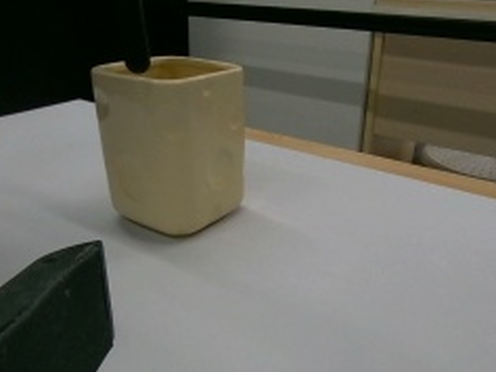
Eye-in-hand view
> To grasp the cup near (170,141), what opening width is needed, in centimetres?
9.6 centimetres
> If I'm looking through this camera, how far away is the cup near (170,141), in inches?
11.0 inches
